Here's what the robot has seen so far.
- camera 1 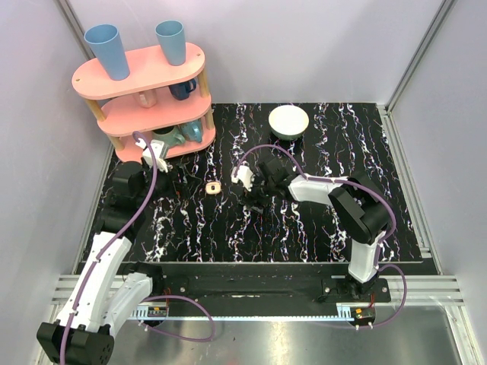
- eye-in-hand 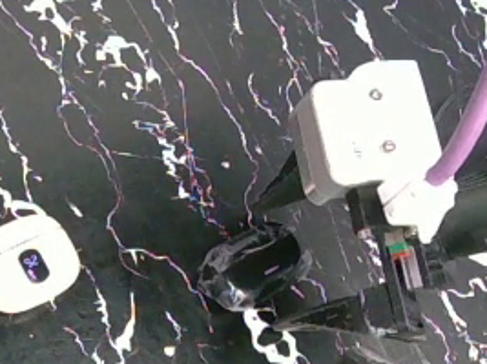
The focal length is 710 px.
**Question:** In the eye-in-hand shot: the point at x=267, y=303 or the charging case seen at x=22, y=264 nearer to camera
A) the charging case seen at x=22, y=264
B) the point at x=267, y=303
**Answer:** A)

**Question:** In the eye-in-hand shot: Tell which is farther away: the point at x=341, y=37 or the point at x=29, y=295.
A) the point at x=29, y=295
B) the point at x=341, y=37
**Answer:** B)

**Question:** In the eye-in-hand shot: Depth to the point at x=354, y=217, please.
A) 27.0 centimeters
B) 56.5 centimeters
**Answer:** A)

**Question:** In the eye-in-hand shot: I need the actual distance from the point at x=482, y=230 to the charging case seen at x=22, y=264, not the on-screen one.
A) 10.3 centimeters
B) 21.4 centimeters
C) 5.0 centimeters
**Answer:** B)

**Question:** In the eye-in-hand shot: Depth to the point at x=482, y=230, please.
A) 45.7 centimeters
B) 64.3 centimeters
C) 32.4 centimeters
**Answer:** C)

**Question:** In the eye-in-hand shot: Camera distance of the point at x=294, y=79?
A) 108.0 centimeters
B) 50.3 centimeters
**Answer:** B)

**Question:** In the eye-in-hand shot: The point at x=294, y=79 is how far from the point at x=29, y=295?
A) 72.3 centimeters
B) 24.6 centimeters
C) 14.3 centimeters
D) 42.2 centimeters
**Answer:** B)

